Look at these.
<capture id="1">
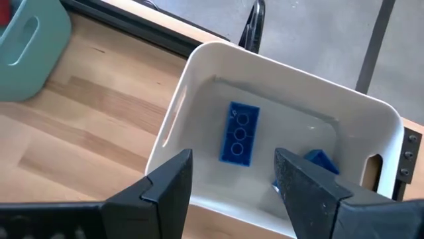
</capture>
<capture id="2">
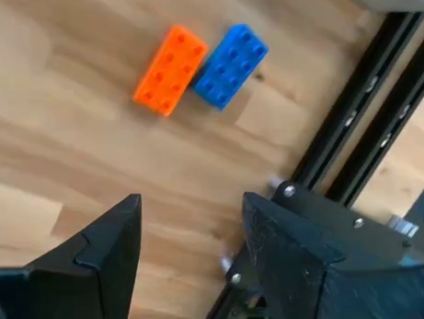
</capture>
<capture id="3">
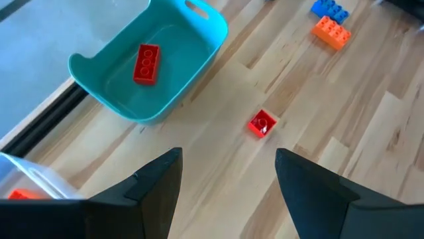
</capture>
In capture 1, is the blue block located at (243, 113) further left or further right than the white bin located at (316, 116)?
Left.
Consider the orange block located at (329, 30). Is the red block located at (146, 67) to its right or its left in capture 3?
Left.
